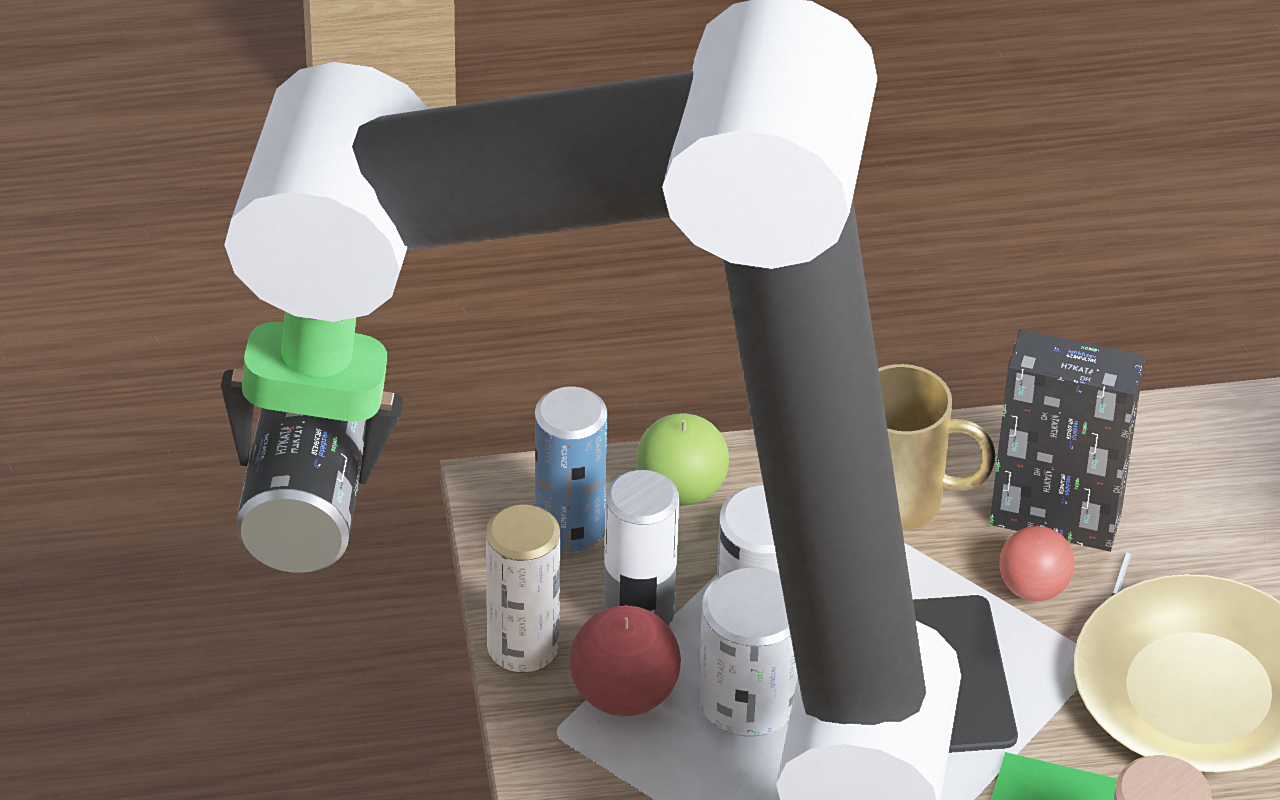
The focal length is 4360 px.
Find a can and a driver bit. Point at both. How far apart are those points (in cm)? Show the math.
Can: pixel (572, 464), depth ~ 321.1 cm
Driver bit: pixel (1121, 574), depth ~ 327.7 cm
Offset in the image plane ~ 42.0 cm
Depth offset = 327.7 - 321.1 = 6.6 cm
Distance = sqrt(offset in the image plane**2 + depth offset**2) = sqrt(42.0**2 + 6.6**2) = 42.5 cm
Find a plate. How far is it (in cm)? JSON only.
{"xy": [1186, 671], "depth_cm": 321.4}
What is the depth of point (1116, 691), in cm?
319.5
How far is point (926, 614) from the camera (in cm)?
324.1
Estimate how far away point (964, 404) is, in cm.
424.6
